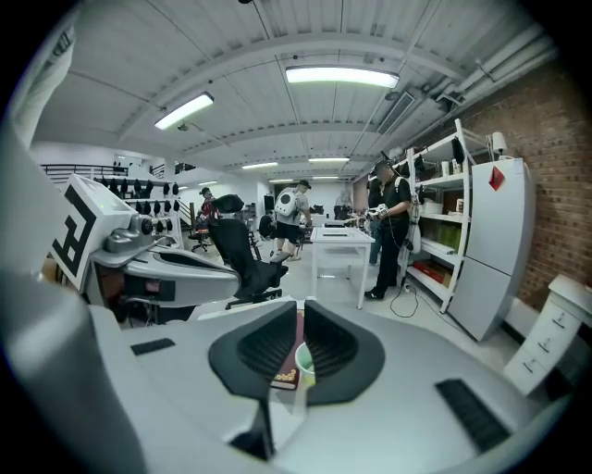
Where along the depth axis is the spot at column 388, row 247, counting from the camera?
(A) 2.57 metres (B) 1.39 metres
B
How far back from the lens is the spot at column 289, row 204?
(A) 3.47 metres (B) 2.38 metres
B
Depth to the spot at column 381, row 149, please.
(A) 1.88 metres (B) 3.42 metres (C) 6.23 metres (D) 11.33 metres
B
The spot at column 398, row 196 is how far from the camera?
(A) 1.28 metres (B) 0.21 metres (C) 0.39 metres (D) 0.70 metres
A
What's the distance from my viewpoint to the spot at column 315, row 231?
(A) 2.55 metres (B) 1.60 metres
B
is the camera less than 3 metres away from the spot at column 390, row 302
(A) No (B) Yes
B
